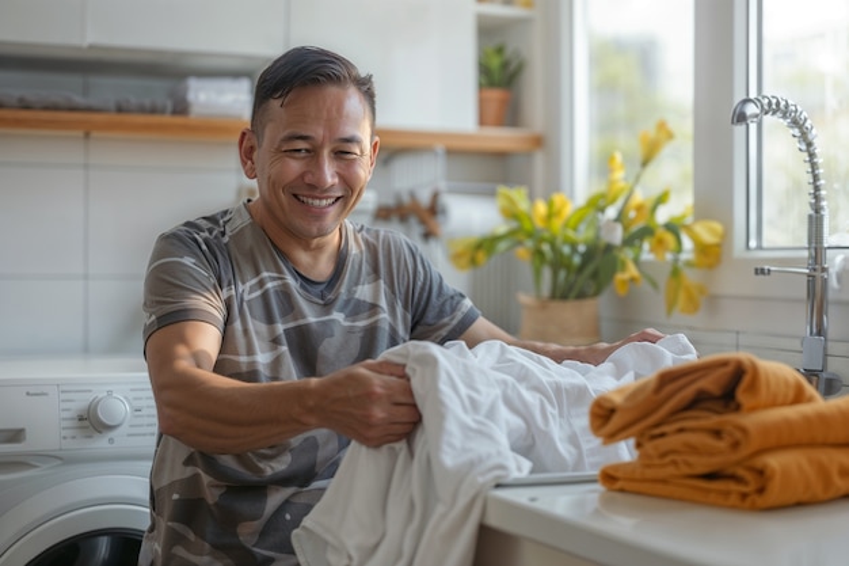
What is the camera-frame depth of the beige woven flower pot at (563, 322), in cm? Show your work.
Edges: (520, 317), (599, 322)
True size across the line of sight ≈ 16.9 cm
Size in the image = √((599 − 520)² + (322 − 317)²) = 79 px
Focal length ≈ 1150 px
Distance = focal length × true size / size in the image = 1150 × 16.9 / 79 = 246.0 cm
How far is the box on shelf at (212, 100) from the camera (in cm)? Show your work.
Edges: (172, 96), (252, 97)
True size across the line of sight ≈ 17.6 cm
Size in the image = √((252 − 172)² + (97 − 96)²) = 80 px
Distance = focal length × true size / size in the image = 1150 × 17.6 / 80 = 253.0 cm
